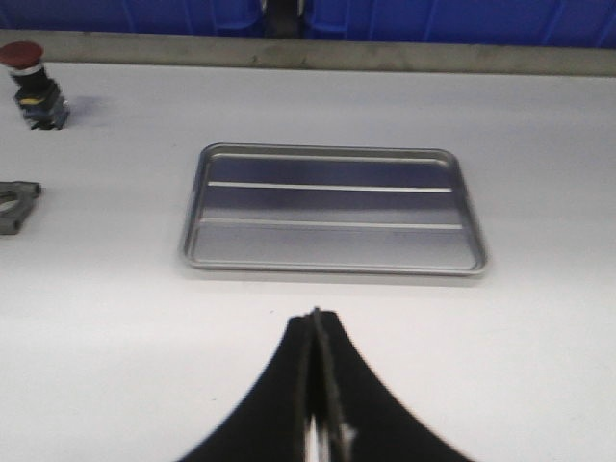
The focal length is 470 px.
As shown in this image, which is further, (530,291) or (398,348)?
(530,291)

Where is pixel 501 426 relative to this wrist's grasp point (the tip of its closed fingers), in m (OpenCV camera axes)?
(0.115, 0.092, 0.170)

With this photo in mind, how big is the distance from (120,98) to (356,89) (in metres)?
0.256

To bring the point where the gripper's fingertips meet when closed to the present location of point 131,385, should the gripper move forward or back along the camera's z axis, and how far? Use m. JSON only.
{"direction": "forward", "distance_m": 0.180}

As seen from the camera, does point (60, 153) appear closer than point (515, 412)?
No

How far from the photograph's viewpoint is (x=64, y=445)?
0.272 meters

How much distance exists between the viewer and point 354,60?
554mm

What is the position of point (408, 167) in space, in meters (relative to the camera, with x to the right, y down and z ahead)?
(0.096, -0.048, 0.440)

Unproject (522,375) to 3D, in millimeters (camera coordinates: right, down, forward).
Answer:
(140, 101, 309)

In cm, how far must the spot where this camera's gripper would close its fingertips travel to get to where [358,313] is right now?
22.6

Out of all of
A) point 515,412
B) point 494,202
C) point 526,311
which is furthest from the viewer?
point 494,202

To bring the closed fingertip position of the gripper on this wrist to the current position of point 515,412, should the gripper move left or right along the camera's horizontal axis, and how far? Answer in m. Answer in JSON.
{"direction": "right", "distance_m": 0.126}

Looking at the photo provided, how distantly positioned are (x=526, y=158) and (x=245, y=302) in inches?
12.02

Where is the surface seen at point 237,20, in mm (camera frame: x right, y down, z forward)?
(-75, -221, 530)

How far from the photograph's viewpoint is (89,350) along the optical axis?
31.2cm

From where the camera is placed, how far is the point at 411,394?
11.74 inches

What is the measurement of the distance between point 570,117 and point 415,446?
0.534 meters

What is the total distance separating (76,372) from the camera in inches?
11.85

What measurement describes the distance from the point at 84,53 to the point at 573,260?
1.785 ft

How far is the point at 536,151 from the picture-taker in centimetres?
46.6

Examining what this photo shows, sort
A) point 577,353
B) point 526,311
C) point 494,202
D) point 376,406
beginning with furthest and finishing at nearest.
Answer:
point 494,202
point 526,311
point 577,353
point 376,406

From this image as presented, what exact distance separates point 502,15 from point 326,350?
538 mm

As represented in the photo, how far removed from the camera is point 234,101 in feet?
1.677

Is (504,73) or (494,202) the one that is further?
(504,73)

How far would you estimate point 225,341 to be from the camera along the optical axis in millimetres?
319

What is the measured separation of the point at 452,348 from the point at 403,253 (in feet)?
0.269

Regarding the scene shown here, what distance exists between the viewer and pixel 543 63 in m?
0.554
